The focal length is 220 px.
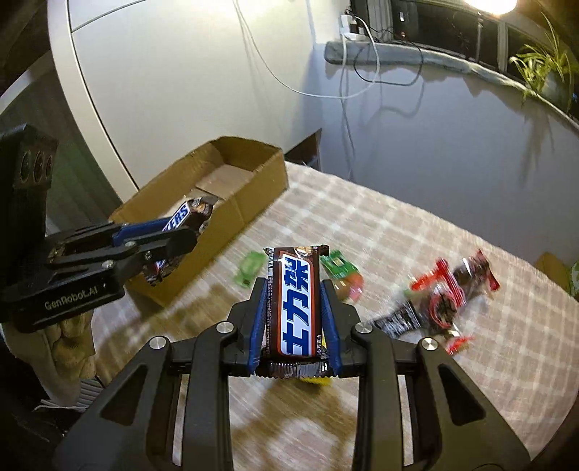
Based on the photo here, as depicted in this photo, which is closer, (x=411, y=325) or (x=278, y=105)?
(x=411, y=325)

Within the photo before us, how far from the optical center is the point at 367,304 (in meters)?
0.202

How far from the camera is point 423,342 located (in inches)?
2.53

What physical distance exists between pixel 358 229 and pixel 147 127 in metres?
0.395

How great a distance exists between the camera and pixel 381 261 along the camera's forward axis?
0.231 m

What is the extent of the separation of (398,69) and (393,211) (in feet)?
1.551

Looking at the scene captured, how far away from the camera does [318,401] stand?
14.7 centimetres

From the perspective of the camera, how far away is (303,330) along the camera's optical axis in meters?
0.098

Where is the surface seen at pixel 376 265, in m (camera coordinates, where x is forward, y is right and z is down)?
(0.230, 0.093, 0.039)

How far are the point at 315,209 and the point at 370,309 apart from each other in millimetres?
150

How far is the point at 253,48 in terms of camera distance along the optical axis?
1.307ft

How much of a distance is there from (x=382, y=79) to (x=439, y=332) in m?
0.639

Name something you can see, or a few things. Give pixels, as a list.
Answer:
- cardboard box [217,217]
- yellow wrapper [318,380]

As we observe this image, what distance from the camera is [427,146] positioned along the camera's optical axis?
54.8cm

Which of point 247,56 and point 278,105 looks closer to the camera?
point 247,56

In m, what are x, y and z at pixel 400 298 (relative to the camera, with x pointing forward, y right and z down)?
(0.199, 0.110, 0.070)

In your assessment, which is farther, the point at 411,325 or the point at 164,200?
the point at 164,200

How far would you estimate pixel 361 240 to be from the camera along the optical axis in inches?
10.00
